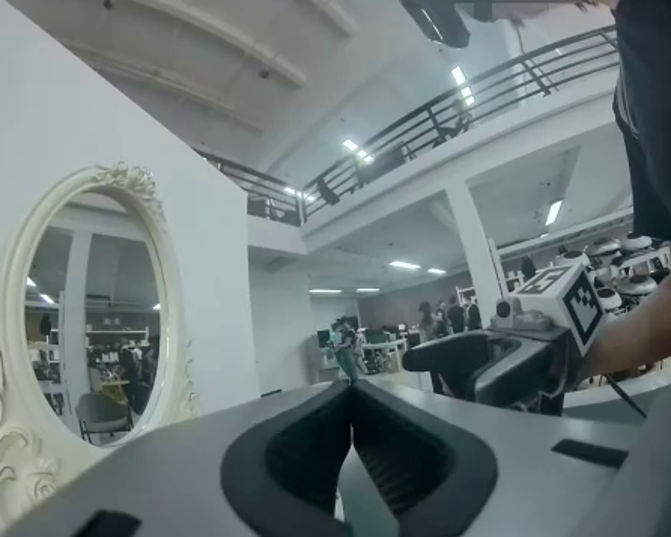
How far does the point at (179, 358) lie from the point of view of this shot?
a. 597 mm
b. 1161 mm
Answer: a
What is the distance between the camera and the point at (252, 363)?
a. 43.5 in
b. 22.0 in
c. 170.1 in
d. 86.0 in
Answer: a
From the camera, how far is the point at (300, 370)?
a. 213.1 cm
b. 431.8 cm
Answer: b
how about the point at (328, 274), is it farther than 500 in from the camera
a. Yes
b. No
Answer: b
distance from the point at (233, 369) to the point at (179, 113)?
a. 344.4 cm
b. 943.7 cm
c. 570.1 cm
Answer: c
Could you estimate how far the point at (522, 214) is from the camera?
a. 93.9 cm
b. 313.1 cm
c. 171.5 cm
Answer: b
